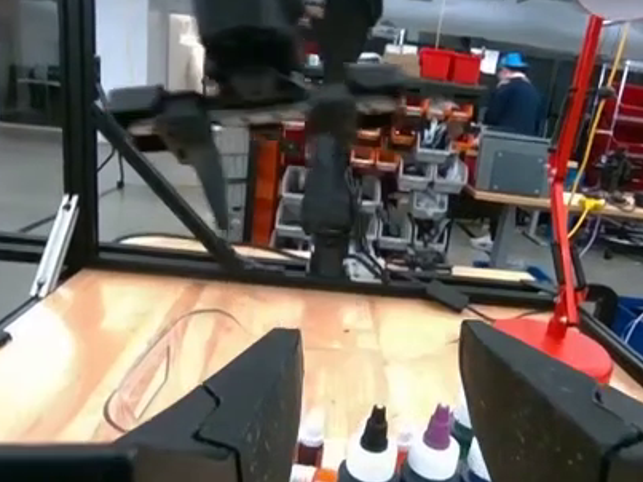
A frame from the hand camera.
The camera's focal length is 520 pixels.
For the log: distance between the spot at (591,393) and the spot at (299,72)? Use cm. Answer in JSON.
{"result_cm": 28}
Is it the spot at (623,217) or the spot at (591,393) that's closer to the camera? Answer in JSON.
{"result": "spot at (591,393)"}
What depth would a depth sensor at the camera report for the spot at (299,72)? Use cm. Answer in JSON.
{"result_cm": 32}
